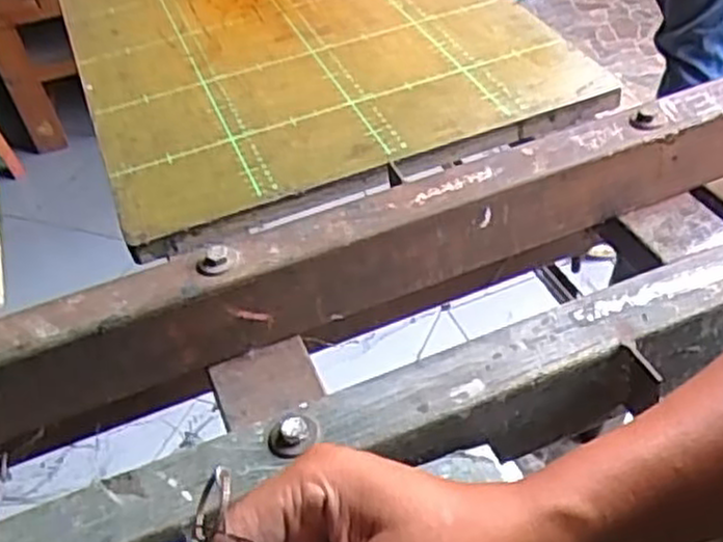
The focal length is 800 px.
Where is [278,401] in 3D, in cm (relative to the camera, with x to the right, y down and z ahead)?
(-4.7, 7.5, 46.7)

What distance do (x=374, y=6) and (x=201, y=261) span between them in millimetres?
417

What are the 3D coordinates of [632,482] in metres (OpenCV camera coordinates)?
(0.101, 0.079, 0.291)

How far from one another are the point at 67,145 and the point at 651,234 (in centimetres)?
207.3

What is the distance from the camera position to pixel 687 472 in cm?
29.4

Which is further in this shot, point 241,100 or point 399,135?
point 241,100

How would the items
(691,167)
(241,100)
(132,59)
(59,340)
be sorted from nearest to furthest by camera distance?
(59,340) < (691,167) < (241,100) < (132,59)

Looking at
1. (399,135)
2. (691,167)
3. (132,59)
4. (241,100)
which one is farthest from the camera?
(132,59)

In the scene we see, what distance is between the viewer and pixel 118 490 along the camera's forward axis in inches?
14.29

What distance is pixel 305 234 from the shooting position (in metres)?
0.482

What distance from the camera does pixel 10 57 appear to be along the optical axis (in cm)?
217.5

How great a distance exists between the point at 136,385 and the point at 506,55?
0.415 meters

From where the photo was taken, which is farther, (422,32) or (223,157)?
(422,32)

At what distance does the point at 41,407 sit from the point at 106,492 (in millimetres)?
126

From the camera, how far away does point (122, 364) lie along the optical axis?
46.8cm

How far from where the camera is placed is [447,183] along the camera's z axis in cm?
49.9

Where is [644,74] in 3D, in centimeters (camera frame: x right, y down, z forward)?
(90.2, -62.6, 252.7)

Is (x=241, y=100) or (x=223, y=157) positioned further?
(x=241, y=100)

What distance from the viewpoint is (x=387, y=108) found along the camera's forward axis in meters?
0.649

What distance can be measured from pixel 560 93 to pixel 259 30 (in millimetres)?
301

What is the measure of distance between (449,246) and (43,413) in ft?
0.843

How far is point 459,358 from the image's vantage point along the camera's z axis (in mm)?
393

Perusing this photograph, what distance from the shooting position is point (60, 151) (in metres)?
2.309
